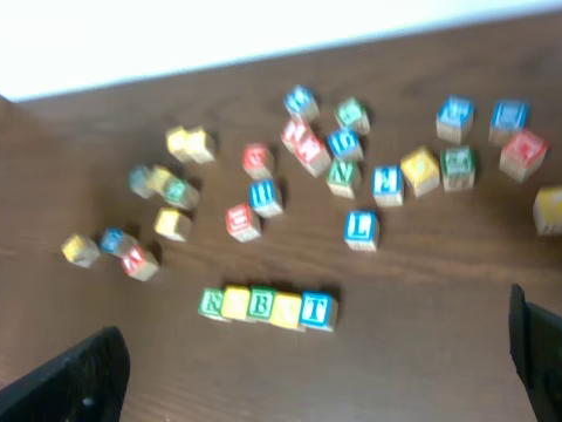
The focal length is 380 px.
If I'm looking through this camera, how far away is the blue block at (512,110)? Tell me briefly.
Close to 39.5 cm.
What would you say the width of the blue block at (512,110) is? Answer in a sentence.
I'd put it at 3.2 cm.
